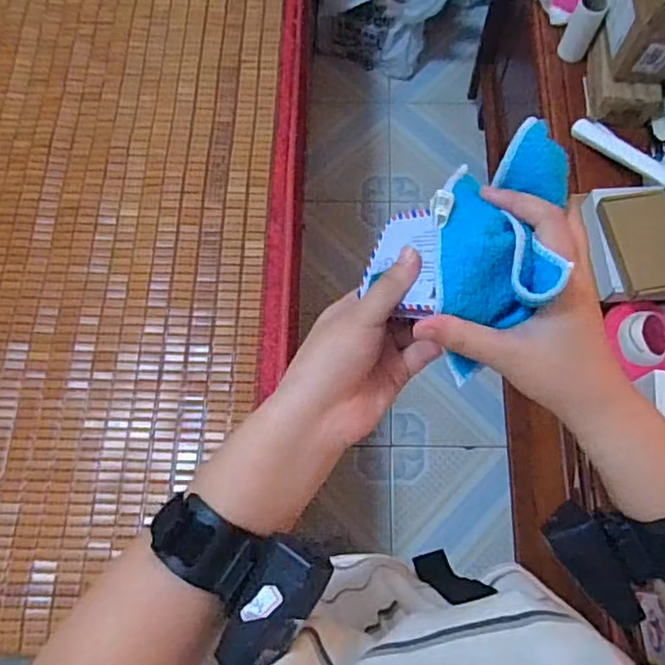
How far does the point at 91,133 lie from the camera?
1.057m

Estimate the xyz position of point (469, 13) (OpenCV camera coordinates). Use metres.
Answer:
(0.394, -0.913, 1.745)

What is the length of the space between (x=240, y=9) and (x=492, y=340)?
104.2 cm

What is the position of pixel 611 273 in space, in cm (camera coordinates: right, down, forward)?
(36.1, -7.7, 79.0)

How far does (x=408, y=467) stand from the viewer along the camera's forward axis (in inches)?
53.66

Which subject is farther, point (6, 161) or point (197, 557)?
point (6, 161)

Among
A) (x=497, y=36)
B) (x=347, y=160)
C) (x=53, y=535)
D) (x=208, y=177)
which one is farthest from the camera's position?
(x=347, y=160)

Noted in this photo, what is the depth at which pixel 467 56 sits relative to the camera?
1.706 m

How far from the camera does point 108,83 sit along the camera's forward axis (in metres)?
1.092

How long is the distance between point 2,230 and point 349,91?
105.4cm

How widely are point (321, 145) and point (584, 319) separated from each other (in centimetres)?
154.2

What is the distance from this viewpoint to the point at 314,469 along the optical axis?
339 mm

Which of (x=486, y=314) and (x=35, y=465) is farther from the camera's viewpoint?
(x=35, y=465)

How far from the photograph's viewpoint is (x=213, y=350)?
923 millimetres

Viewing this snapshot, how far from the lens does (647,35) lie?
0.811m

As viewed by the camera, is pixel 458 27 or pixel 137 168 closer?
pixel 137 168

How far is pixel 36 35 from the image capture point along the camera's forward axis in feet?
3.727

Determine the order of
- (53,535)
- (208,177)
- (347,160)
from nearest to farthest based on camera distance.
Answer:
(53,535), (208,177), (347,160)

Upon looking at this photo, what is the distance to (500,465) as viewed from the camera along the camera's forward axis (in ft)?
4.403

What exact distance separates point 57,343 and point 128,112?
420mm

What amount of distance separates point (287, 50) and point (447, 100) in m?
0.725

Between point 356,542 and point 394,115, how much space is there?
1103 mm

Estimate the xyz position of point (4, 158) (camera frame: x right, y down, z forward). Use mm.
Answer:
(-543, -289, 1045)
